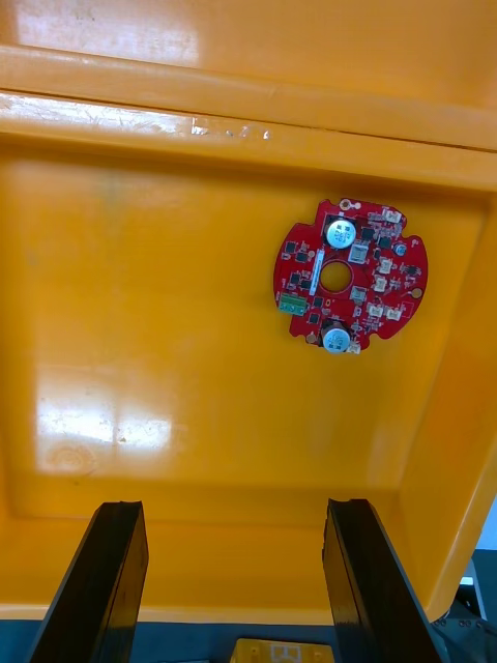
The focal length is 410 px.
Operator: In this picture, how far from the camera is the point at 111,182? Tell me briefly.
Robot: 9.0 inches from the camera.
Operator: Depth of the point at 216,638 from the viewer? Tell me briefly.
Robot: About 44.8 inches.
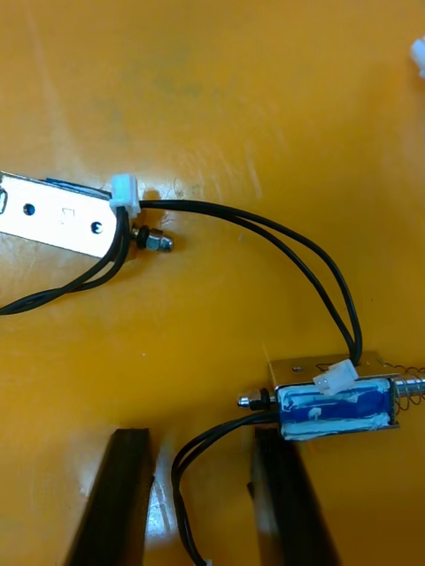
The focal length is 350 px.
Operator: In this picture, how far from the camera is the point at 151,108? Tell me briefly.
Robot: 3.4 inches from the camera.
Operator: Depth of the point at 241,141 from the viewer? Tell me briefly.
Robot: About 3.5 inches.
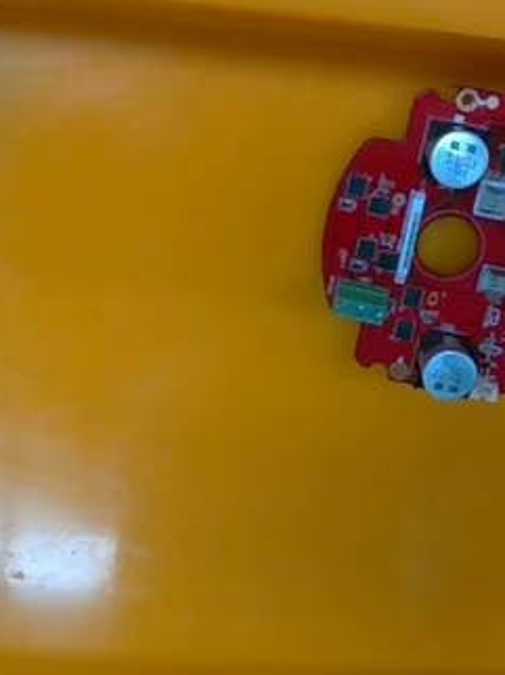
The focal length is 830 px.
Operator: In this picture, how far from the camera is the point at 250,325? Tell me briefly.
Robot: 10.3 inches from the camera.
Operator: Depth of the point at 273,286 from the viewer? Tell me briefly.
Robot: About 10.1 inches.
